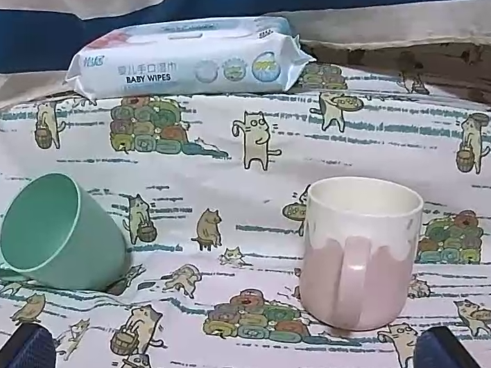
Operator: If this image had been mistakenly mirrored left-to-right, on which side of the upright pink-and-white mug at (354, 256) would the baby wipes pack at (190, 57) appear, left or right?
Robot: right
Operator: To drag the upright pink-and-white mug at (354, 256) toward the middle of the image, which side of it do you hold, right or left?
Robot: left
